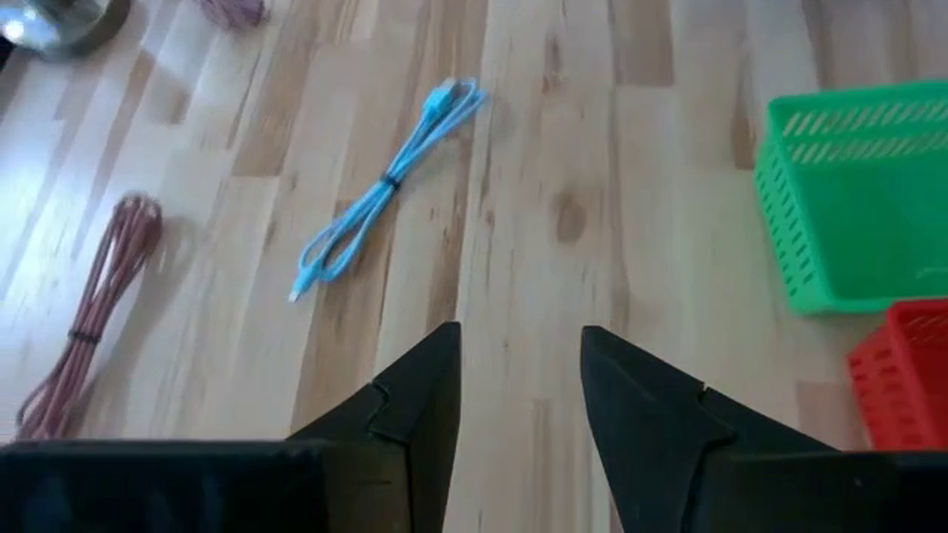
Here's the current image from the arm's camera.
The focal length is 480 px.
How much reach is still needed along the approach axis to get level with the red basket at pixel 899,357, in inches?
~2.9 in.
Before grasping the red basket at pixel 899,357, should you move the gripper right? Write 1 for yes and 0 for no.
1
